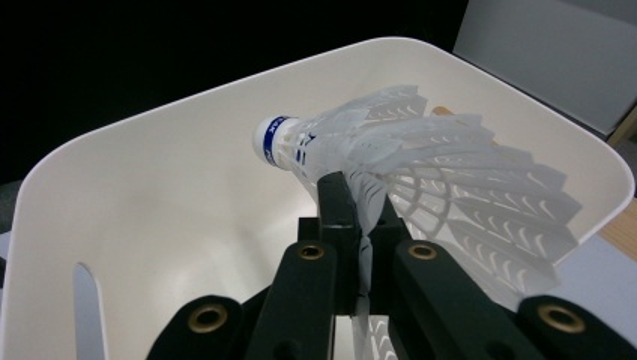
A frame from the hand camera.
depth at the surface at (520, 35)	48.4 in
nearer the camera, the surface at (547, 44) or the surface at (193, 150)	The surface at (193, 150)
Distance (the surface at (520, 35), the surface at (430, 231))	56.9 in
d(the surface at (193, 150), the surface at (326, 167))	5.3 in
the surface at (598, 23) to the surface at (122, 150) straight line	55.1 in
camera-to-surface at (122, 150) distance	7.5 in
